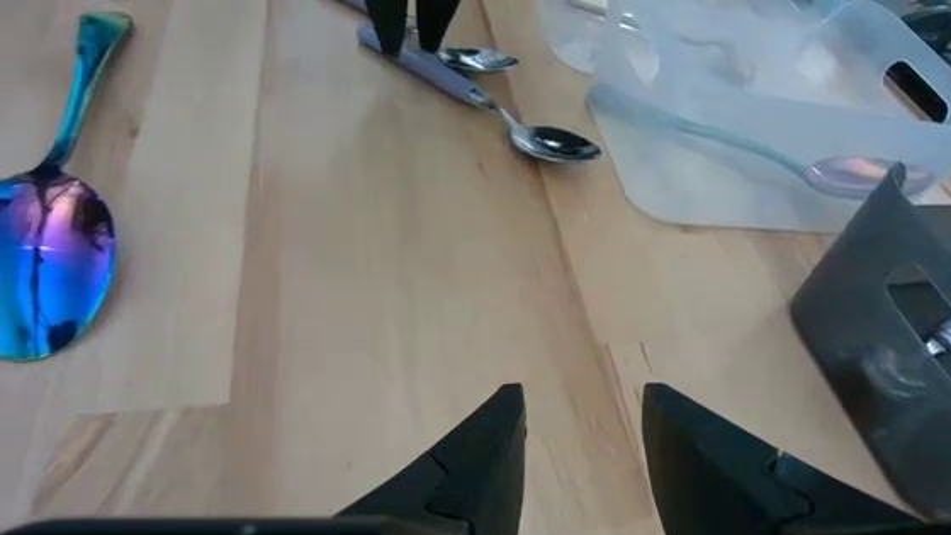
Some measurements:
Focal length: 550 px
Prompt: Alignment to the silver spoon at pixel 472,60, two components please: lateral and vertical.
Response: About 2.0in left and 3.1in up.

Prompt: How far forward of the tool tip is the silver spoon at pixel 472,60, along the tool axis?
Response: 10.1in forward.

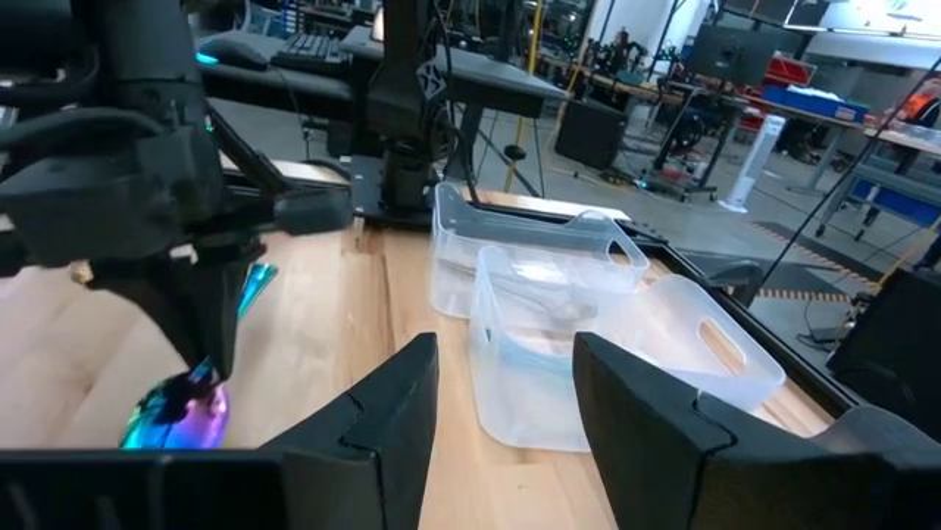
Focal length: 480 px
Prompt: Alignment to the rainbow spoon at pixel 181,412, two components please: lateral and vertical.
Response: About 6.1in left and 3.8in down.

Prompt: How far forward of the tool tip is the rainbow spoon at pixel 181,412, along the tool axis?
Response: 4.0in forward.

